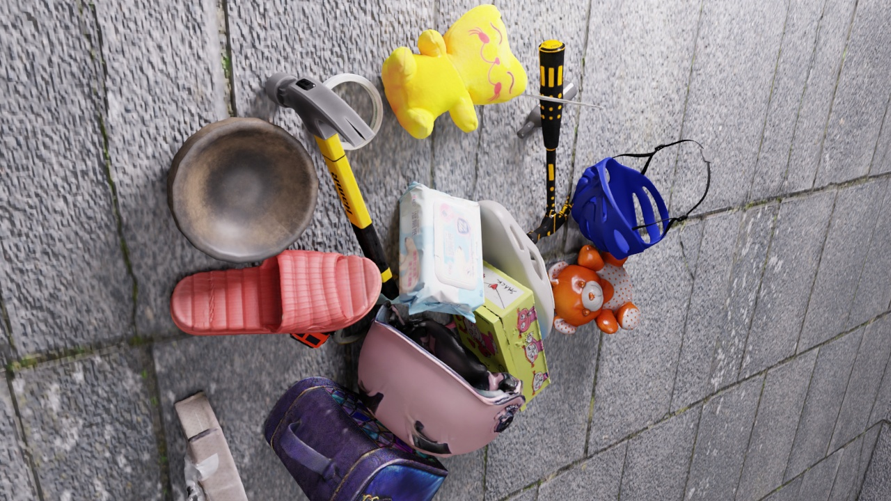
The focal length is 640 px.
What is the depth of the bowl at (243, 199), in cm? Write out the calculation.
Opposite edges: (167, 190), (317, 190)
Actual size across the view ≈ 17.0 cm
Apparent size = 317 − 167 = 150 px
Distance = focal length × actual size ÷ apparent size = 640 × 17.0 ÷ 150 = 72.5 cm
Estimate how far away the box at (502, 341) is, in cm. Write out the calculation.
Opposite edges: (455, 315), (539, 392)
Actual size across the view ≈ 17.5 cm
Apparent size = √((539 − 455)² + (392 − 315)²) = 114 px
Distance = focal length × actual size ÷ apparent size = 640 × 17.5 ÷ 114 = 98.2 cm
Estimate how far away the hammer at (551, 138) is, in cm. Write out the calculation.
Opposite edges: (560, 41), (547, 236)
Actual size across the view ≈ 29.0 cm
Apparent size = √((560 − 547)² + (236 − 41)²) = 195 px
Distance = focal length × actual size ÷ apparent size = 640 × 29.0 ÷ 195 = 95.2 cm
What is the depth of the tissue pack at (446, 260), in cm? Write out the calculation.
Opposite edges: (416, 182), (416, 313)
Actual size across the view ≈ 17.8 cm
Apparent size = 313 − 182 = 131 px
Distance = focal length × actual size ÷ apparent size = 640 × 17.8 ÷ 131 = 87.0 cm
